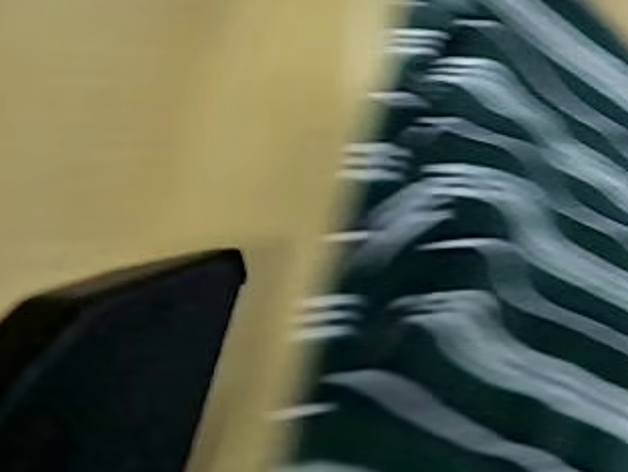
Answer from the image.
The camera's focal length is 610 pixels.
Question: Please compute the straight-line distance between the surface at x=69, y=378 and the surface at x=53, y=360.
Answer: A straight line from the surface at x=69, y=378 to the surface at x=53, y=360 would be 0.3 cm long.

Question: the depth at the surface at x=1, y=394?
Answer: The distance between the camera and the surface at x=1, y=394 comes out to 6.9 cm.

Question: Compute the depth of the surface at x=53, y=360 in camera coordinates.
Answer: Along the camera's viewing axis, the surface at x=53, y=360 is 6.9 cm out.

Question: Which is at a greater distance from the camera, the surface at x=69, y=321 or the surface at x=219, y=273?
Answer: Depth comparison of the surface at x=69, y=321 and the surface at x=219, y=273: the farther is the surface at x=219, y=273.

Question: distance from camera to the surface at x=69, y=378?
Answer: Seen from the camera, the surface at x=69, y=378 lies at a depth of 7.1 cm.

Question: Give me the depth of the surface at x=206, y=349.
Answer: From where the picture was taken, the surface at x=206, y=349 is about 9.3 cm away.

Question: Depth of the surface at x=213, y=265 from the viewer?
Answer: The camera is separated from the surface at x=213, y=265 by 9.5 cm.

